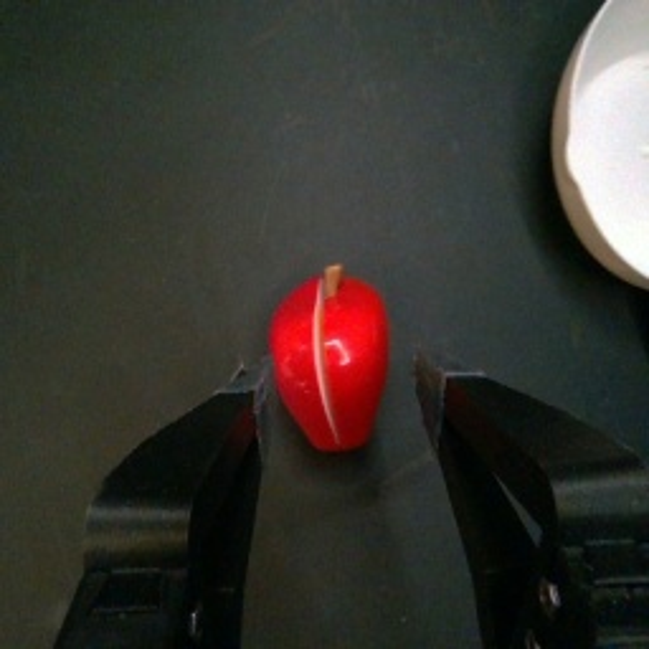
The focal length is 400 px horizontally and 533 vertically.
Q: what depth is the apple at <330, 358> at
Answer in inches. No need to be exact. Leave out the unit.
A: 6
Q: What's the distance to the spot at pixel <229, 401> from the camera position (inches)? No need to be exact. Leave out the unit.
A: 4
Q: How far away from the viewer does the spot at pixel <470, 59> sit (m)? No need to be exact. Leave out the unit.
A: 0.22
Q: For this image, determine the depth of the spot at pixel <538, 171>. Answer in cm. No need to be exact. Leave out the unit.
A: 22
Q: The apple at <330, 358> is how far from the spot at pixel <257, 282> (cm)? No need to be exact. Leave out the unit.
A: 7
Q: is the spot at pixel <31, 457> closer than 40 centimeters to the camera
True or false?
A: True
